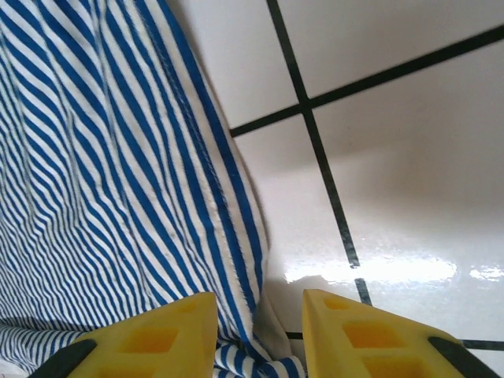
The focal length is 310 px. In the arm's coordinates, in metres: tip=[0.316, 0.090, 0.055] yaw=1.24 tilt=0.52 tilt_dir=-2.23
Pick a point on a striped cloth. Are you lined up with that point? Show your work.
Striped cloth: at (130, 216)
Going straight down, the gripper lands at: (307, 245)
Gap right in the picture ≈ -0.106 m
Gap up in the picture ≈ -0.003 m
Picture right, in the arm's axes = (cos(yaw), sin(yaw)) = (cos(1.24), sin(1.24)) = (0.325, 0.946)
Picture up, in the arm's axes = (-sin(yaw), cos(yaw)) = (-0.946, 0.325)
Move = gap right * picture right + gap up * picture up = -0.106 * (0.325, 0.946) + (-0.003) * (-0.946, 0.325) = (-0.032, -0.101) m
Goal = tip + move = (0.316, 0.090) + (-0.032, -0.101) = (0.284, -0.011) m
Length of the move = sqrt((-0.032)^2 + (-0.101)^2) = 0.106 m
Lined up (within 0.02 m)? 0.106 >= 0.02, so no
